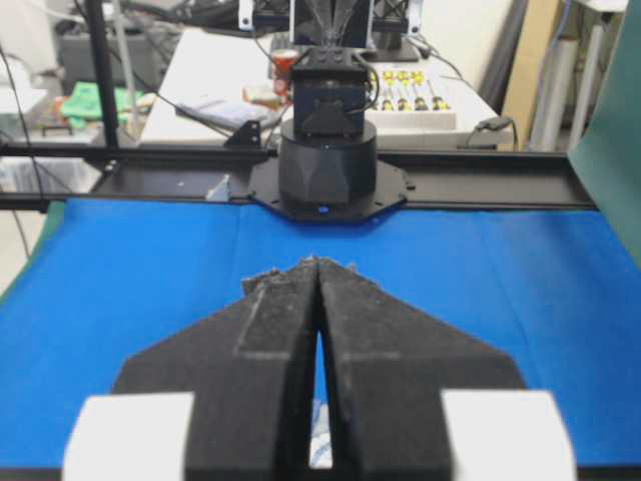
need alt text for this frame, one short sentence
A dark gripper reaches over a blue work surface with a black robot base mounted at the far edge.
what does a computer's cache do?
It keeps recently or often used data somewhere fast so it can be fetched again quickly.
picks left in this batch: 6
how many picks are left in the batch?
6 picks
In this picture, how far from the camera is the surface at (569,416)?
about 50 cm
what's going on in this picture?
It's a gripper's view of a blue-covered table with a crumpled, light-coloured item partly hidden under the gripper, a robot mount behind it, and a cluttered white bench with yellow-and-black handled tools in the background.
Is the black frame rail at (481,184) less than 40 cm from the camera?
nope
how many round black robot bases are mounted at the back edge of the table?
Just one
How far would I have to move to get from the black frame rail at (481,184) to the surface at (390,101) in a straight line?
about 38 cm
